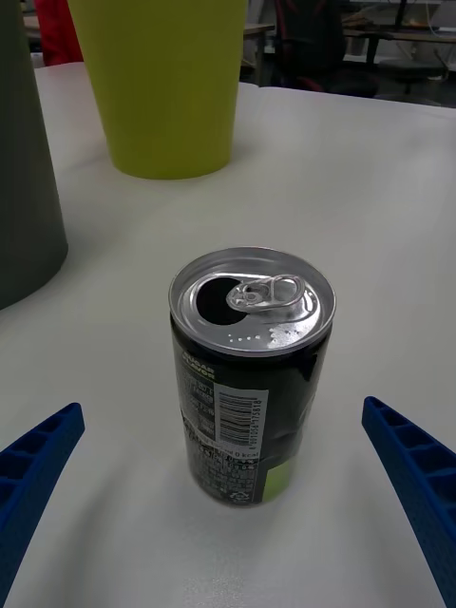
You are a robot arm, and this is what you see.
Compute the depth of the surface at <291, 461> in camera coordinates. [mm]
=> Around 152 millimeters
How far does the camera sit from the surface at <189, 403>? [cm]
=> Around 12.9 centimeters
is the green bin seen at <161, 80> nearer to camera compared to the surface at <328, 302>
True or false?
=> False
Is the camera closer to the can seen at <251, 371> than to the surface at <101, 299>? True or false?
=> True
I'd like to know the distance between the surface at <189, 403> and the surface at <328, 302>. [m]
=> Around 0.058 meters
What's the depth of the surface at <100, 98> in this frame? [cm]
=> Around 41.0 centimeters
